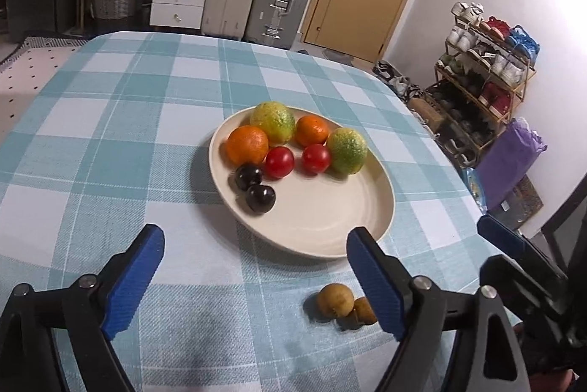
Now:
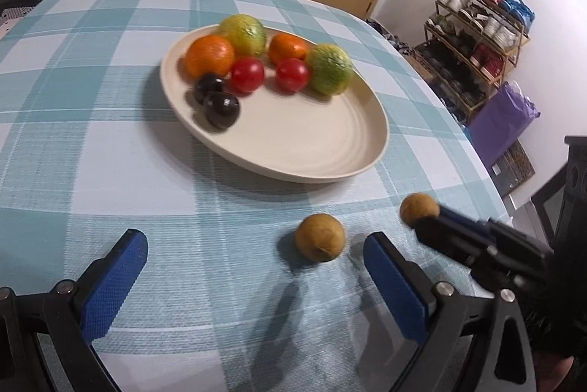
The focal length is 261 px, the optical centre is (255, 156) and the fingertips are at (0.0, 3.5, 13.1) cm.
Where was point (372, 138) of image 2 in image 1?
[381, 212]
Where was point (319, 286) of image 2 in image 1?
[334, 334]
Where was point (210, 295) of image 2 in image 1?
[254, 343]
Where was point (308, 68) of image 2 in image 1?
[329, 153]
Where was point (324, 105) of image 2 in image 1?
[342, 183]
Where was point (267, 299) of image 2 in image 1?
[295, 344]
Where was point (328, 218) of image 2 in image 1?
[342, 287]
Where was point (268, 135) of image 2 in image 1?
[296, 217]
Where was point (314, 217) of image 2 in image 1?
[332, 286]
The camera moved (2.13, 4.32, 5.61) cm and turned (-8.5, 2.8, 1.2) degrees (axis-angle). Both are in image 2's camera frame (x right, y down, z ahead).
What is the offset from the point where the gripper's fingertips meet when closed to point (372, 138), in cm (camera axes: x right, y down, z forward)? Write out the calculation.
Match in image 1: (381, 212)
Lens distortion: too large to triangulate
Estimated depth ≈ 25.8 cm
Right of the camera ≈ 12.5 cm
Down from the camera ≈ -2.0 cm
From the fingertips = (right, down, depth) - fingertips = (12.5, -2.0, 25.8) - (0.0, 3.5, 13.1) = (12.5, -5.5, 12.7) cm
Would closing now pinch that exact spot? no
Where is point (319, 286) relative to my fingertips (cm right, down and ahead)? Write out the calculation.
Match in image 1: (334, 334)
Lens distortion: too large to triangulate
Estimated depth ≈ 16.6 cm
Right of the camera ≈ 4.6 cm
Down from the camera ≈ 9.3 cm
From the fingertips = (right, down, depth) - fingertips = (4.6, 9.3, 16.6) - (0.0, 3.5, 13.1) = (4.6, 5.8, 3.5) cm
Would closing now pinch that exact spot? no
